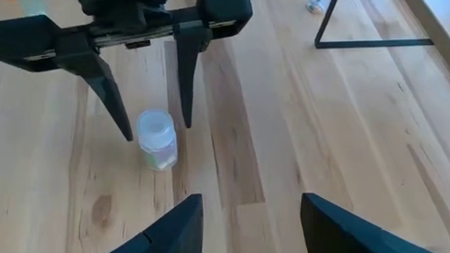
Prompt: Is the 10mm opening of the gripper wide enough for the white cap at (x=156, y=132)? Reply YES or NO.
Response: NO.

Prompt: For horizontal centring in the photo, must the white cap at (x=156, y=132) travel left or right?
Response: Right.

